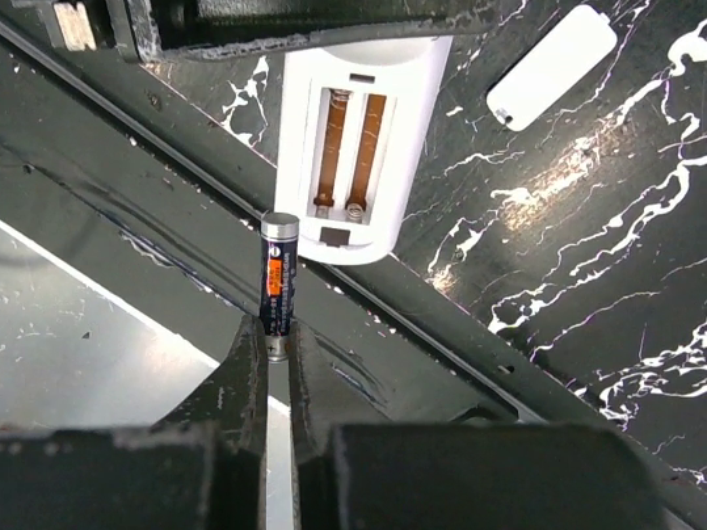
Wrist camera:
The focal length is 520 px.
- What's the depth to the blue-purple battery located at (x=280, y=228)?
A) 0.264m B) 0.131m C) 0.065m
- B) 0.131m
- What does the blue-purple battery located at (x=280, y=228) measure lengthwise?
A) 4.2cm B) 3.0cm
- A) 4.2cm
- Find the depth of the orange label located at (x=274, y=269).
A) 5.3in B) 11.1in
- A) 5.3in
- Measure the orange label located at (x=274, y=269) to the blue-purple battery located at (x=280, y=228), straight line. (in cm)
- 1.1cm
